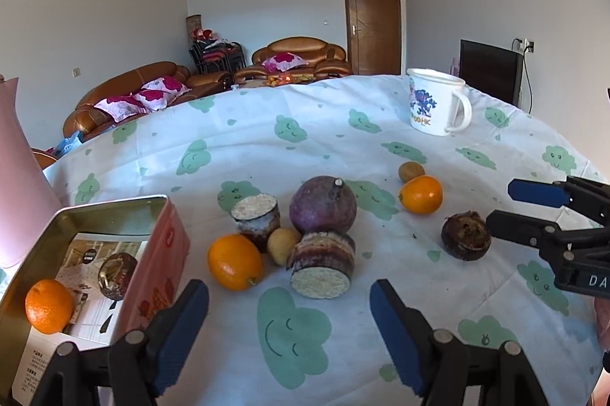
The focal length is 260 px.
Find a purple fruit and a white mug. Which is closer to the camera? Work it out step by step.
Purple fruit: at (322, 204), depth ≈ 17.9 cm
White mug: at (438, 95), depth ≈ 31.5 cm
Compare the depths: 17.9 < 31.5
Closer to the camera: purple fruit
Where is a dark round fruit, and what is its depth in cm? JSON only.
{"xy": [467, 239], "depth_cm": 16.3}
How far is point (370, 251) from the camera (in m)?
0.191
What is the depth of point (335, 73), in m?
2.922
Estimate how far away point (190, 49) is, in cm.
341.1
